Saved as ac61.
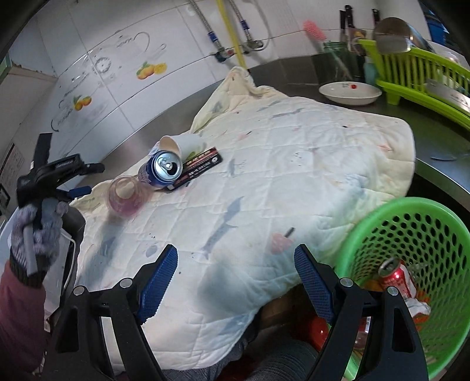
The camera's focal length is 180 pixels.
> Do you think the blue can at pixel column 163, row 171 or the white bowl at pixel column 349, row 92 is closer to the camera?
The blue can
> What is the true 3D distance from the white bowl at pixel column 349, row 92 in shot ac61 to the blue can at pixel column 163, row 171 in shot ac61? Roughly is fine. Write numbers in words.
Twenty-one inches
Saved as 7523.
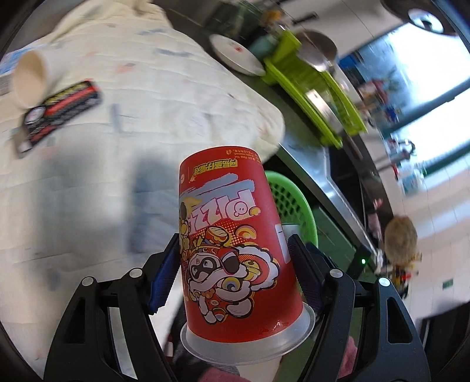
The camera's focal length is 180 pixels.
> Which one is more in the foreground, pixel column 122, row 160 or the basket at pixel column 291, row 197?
Pixel column 122, row 160
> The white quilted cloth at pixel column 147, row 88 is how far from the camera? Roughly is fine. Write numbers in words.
Eight inches
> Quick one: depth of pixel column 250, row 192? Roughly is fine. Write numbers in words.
Four inches
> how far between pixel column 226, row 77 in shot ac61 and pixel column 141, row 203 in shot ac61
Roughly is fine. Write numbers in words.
Nineteen inches
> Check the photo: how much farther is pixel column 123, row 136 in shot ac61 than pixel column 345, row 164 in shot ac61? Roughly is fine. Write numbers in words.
Ten inches
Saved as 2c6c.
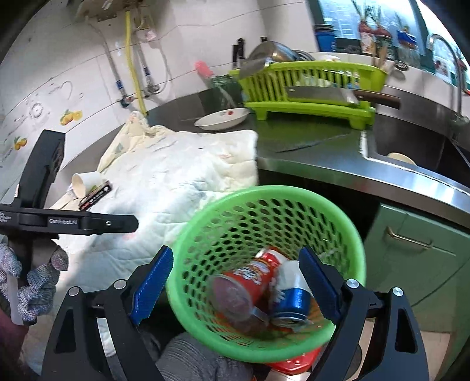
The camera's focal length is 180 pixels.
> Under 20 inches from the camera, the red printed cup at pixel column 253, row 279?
Yes
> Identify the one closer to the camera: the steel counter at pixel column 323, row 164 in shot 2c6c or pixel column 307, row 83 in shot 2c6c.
The steel counter at pixel column 323, row 164 in shot 2c6c
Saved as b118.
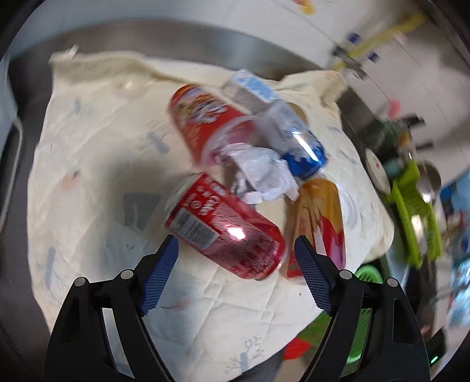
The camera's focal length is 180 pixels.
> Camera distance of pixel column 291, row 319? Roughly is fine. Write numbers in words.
Seven inches
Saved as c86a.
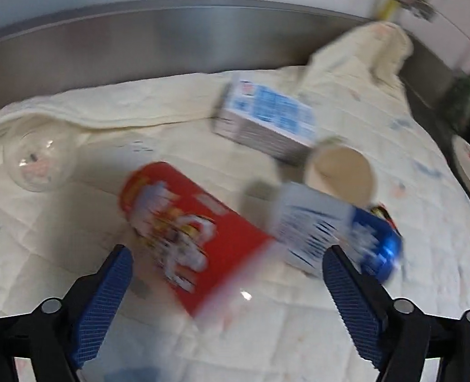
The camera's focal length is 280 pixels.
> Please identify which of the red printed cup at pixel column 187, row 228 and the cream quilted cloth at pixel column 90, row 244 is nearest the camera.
The red printed cup
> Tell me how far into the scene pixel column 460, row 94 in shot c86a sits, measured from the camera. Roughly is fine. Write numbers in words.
Twenty-one inches
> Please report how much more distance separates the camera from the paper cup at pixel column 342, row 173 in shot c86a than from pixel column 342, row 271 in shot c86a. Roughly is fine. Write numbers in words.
Six inches
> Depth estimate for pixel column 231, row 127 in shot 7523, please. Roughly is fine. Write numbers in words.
Eleven inches
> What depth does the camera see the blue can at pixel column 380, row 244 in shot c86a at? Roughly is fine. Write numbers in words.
Seven inches
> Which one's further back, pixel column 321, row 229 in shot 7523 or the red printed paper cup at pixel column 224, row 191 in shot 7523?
Pixel column 321, row 229 in shot 7523
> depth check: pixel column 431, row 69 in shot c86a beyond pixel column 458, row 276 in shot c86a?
Yes
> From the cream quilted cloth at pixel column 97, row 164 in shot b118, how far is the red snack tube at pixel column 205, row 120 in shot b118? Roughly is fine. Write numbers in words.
Six inches
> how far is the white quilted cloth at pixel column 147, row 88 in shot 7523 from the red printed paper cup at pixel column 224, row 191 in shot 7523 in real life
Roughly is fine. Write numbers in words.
Nine inches
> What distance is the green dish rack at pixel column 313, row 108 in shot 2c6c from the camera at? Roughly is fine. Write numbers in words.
Fifteen inches
